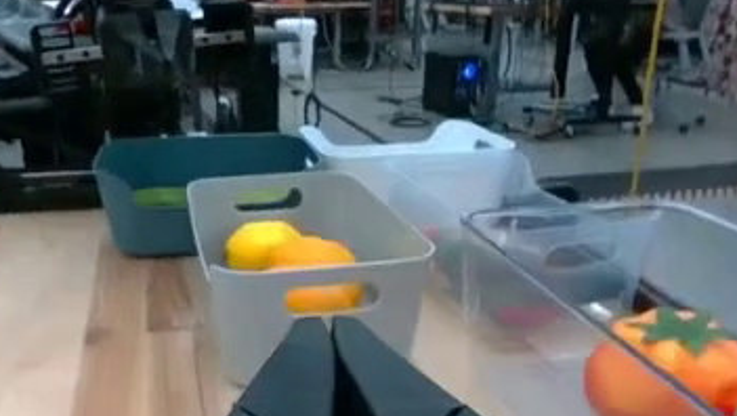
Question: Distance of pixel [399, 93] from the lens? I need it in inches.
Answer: 179.4 in

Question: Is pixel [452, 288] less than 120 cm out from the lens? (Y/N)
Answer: Y

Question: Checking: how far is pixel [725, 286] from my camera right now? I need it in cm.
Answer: 45.5 cm

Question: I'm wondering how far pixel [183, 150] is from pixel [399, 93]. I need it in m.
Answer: 3.932 m

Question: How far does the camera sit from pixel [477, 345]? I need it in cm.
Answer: 46.5 cm

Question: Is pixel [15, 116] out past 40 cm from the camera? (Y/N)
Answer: Y

